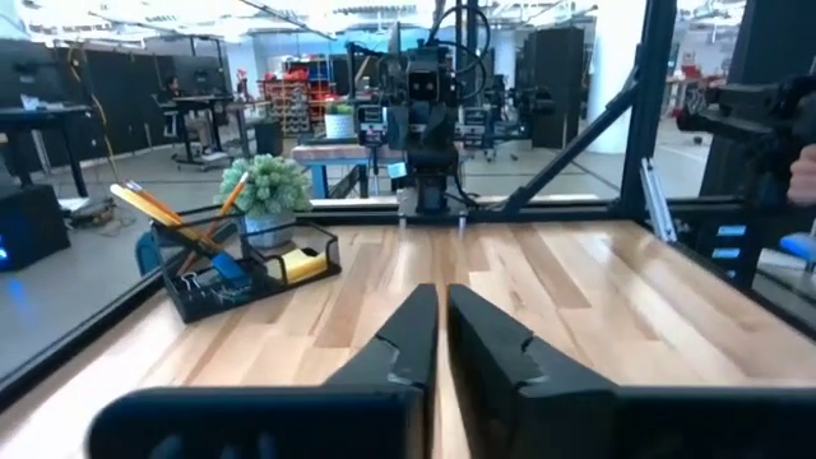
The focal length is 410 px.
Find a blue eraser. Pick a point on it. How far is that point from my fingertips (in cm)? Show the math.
Where the fingertips would meet: at (449, 305), depth ≈ 11.0 cm
Blue eraser: at (225, 263), depth ≈ 52.6 cm
Forward = object depth - fingertip depth = 52.6 - 11.0 = 41.6 cm
Right of the fingertips ≈ -24.8 cm
Down from the fingertips ≈ 2.0 cm
Total distance = √(forward² + right² + down²) = √(41.6² + (-24.8)² + 2.0²) = 48.5 cm
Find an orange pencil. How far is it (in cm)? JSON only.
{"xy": [242, 182], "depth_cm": 56.6}
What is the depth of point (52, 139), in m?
3.944
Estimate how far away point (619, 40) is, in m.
4.010
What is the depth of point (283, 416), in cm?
3.4
